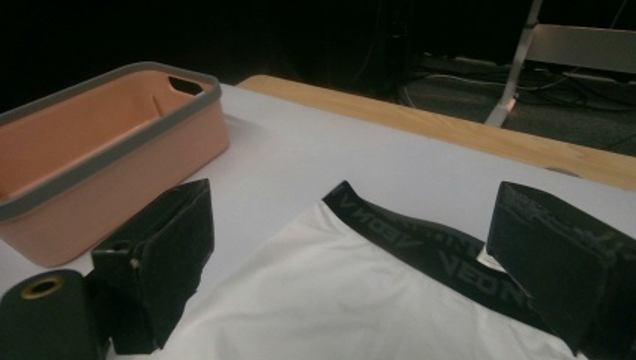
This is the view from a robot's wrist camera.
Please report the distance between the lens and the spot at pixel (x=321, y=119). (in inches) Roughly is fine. Around 19 inches
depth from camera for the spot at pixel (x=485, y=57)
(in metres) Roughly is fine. Around 1.96 metres
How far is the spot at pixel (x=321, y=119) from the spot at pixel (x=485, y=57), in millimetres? Around 1904 millimetres
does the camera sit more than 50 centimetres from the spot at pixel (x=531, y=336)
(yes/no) No
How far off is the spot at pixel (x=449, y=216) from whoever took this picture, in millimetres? Around 320 millimetres
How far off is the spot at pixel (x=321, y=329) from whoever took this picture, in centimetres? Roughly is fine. Around 25 centimetres
